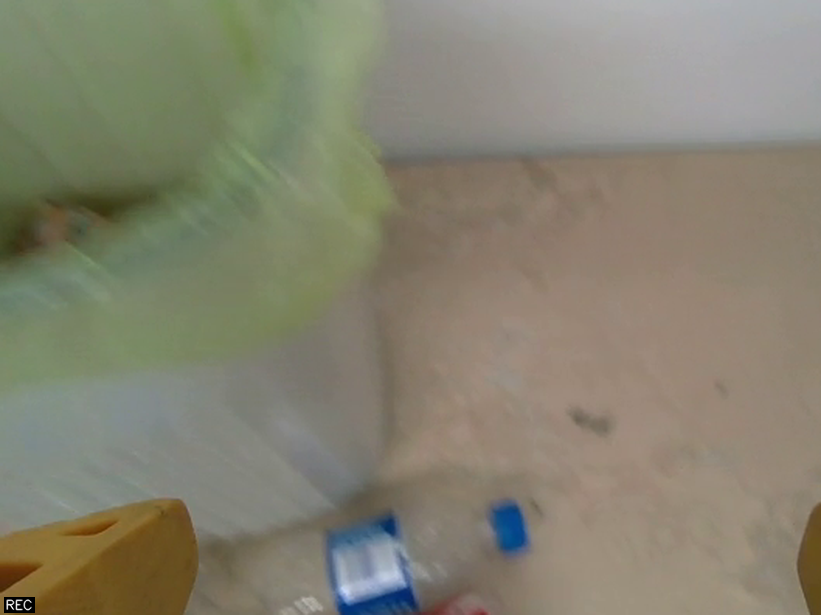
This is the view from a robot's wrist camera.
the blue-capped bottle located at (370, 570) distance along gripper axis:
16.3 centimetres.
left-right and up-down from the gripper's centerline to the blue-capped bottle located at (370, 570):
Left: 7.0 centimetres, down: 20.3 centimetres.
